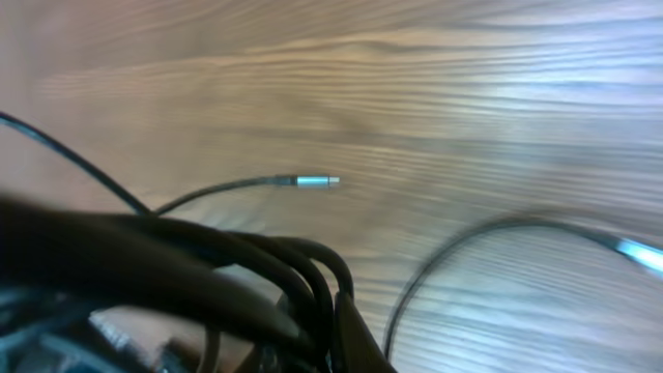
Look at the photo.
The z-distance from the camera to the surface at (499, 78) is 20 centimeters.
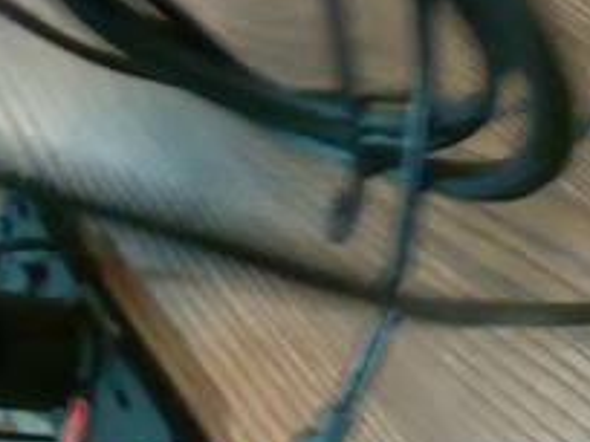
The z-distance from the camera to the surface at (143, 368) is 49 centimeters.
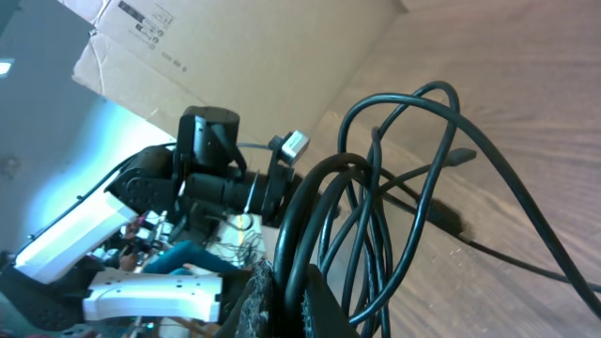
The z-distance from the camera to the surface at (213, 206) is 39 centimeters.
